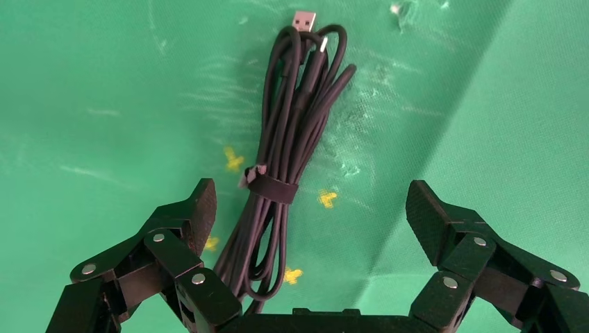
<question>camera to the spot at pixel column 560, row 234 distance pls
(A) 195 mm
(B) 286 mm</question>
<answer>A</answer>
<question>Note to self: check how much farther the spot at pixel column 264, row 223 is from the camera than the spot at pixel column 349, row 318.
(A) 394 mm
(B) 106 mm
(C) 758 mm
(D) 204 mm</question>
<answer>B</answer>
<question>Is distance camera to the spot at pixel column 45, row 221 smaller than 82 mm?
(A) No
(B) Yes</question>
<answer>A</answer>
